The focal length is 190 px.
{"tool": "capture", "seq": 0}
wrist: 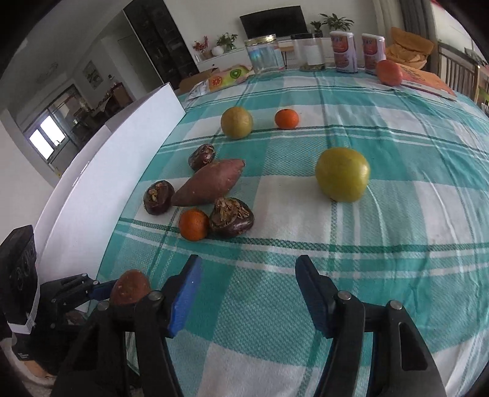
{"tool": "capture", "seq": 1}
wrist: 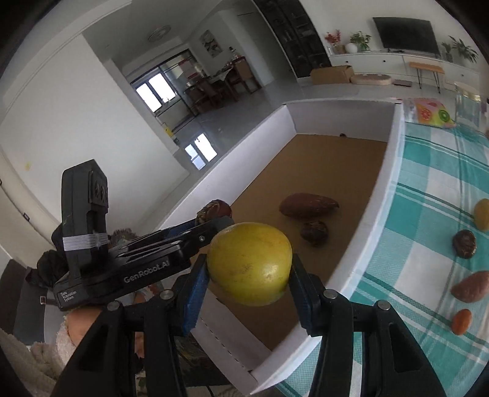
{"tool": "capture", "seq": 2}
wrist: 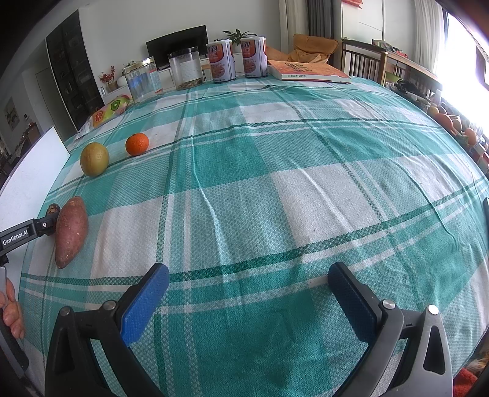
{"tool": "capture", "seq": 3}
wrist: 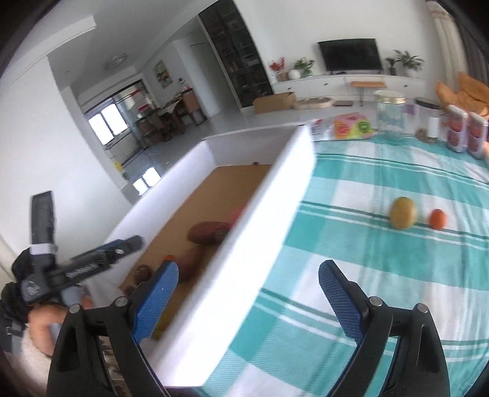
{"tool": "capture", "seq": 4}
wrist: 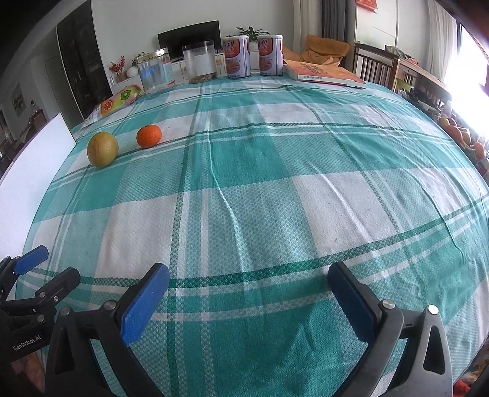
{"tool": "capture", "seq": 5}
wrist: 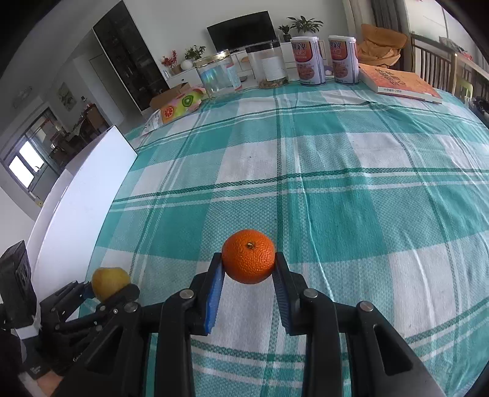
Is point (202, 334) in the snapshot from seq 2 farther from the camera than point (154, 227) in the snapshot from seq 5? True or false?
false
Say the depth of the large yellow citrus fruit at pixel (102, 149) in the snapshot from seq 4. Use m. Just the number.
0.181
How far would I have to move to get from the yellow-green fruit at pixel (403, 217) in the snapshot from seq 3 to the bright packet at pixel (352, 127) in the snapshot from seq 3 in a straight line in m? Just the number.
0.318
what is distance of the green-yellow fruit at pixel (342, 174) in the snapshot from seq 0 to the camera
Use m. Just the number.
0.136
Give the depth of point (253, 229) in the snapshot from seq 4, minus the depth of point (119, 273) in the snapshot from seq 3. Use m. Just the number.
-0.201
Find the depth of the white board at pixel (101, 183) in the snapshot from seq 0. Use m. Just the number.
0.224
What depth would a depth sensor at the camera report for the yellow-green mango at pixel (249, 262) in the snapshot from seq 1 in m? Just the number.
0.090
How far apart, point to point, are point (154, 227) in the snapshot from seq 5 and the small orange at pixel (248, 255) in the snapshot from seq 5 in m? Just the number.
0.169
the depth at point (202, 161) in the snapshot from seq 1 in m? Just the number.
2.186
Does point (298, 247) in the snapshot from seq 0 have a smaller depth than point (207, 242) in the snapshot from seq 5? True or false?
true
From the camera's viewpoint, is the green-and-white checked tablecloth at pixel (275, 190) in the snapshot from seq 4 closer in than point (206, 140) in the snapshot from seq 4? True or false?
true
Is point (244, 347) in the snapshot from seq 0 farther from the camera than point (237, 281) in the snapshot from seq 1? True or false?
true
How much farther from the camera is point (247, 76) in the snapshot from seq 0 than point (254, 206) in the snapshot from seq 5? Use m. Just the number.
0.230
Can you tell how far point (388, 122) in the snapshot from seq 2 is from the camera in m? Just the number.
0.230
